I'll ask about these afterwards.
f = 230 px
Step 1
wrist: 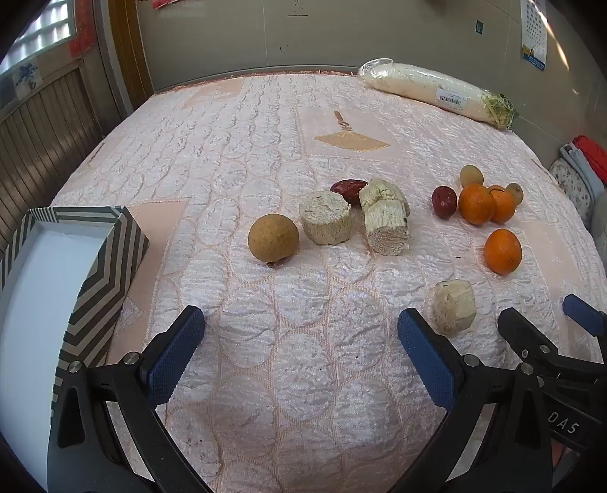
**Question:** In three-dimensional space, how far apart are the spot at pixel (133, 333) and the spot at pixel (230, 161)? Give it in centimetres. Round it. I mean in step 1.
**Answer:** 16 centimeters

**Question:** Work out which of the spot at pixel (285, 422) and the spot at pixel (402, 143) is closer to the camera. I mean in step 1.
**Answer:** The spot at pixel (285, 422)

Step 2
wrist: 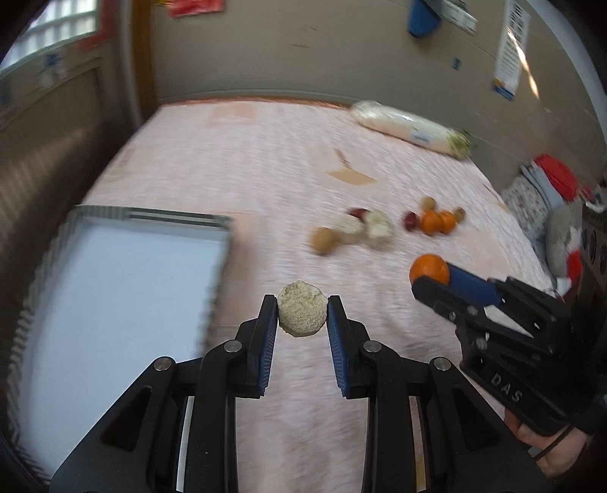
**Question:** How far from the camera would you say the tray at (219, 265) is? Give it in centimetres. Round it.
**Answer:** 20 centimeters

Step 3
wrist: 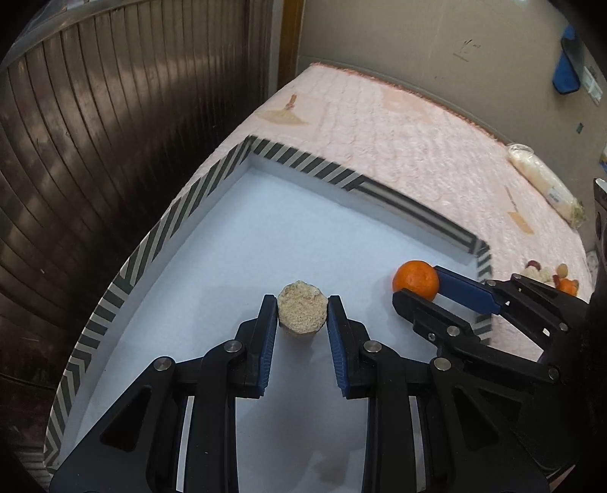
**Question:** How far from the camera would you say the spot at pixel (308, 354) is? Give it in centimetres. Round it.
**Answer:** 13 centimeters

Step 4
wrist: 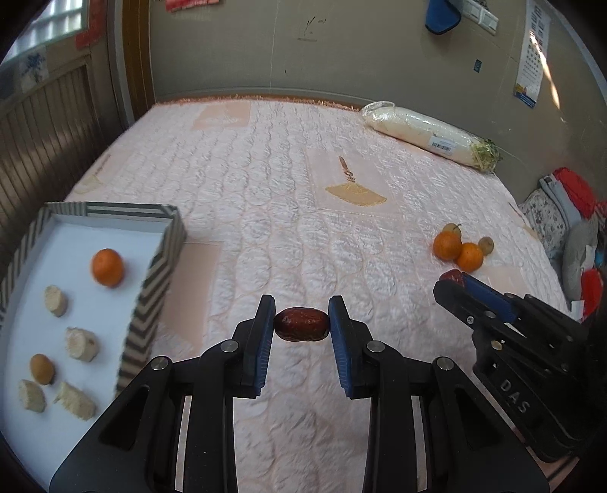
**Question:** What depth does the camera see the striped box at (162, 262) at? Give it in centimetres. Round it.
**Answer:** 15 centimeters

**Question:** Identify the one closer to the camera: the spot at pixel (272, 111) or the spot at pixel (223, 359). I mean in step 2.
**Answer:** The spot at pixel (223, 359)

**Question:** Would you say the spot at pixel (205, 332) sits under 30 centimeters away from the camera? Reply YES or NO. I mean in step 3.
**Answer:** YES

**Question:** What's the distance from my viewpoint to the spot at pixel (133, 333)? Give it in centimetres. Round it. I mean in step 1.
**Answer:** 10 centimeters

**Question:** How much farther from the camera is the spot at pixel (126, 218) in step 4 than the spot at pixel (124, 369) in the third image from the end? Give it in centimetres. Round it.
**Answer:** 4 centimeters

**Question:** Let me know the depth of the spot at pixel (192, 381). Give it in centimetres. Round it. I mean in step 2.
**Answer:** 7 centimeters

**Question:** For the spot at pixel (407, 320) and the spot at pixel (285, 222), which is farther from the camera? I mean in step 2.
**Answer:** The spot at pixel (285, 222)

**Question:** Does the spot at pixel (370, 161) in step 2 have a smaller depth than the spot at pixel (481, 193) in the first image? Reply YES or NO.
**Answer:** NO

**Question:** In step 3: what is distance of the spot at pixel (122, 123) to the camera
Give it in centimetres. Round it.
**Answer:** 20 centimeters

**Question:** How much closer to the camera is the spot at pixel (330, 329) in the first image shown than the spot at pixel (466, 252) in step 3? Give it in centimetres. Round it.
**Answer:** 5 centimeters

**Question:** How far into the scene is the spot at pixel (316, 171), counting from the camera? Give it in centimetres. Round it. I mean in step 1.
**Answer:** 18 centimeters

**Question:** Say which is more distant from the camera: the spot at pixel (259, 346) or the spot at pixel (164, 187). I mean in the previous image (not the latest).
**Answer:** The spot at pixel (164, 187)

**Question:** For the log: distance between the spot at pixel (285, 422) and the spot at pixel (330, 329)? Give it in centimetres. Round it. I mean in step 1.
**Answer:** 5 centimeters

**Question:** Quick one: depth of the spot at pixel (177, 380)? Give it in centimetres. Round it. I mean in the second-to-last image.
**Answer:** 6 centimeters

